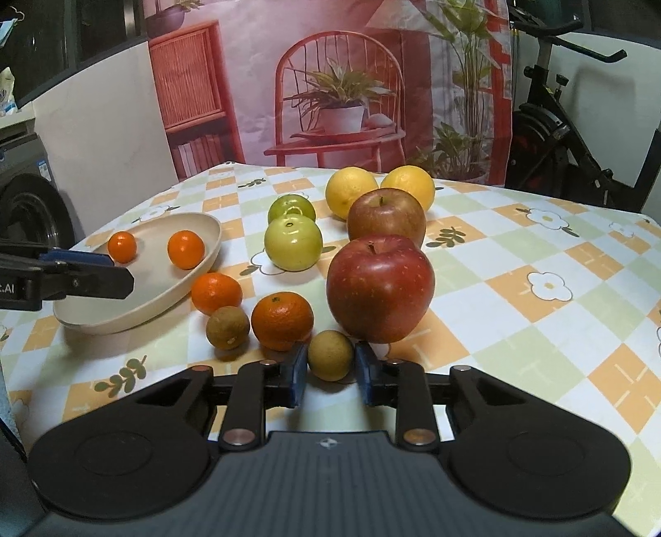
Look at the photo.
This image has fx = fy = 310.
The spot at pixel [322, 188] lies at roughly 42.3cm from the camera.
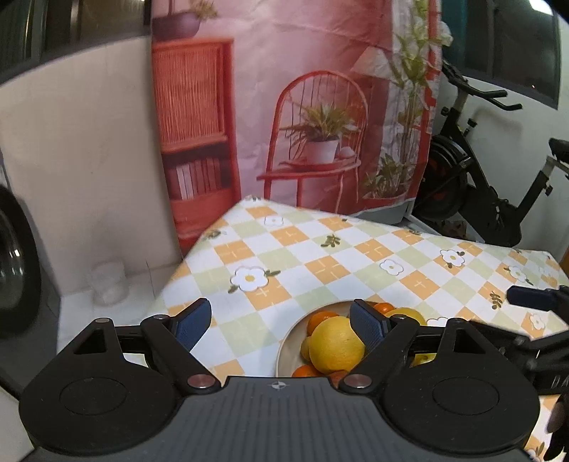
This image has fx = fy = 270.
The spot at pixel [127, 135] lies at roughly 80.0cm from the camera.
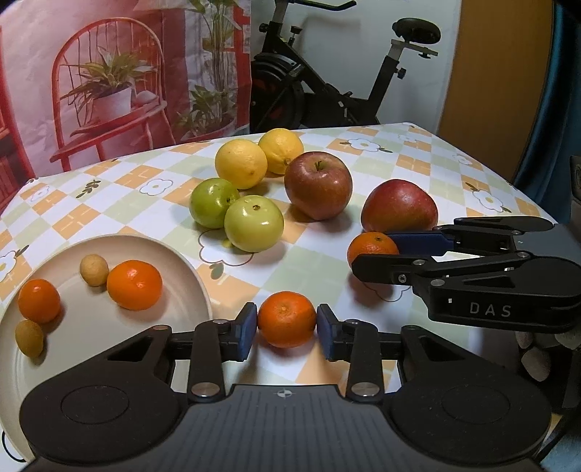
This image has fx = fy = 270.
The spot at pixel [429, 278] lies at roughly 12.6cm from the camera.
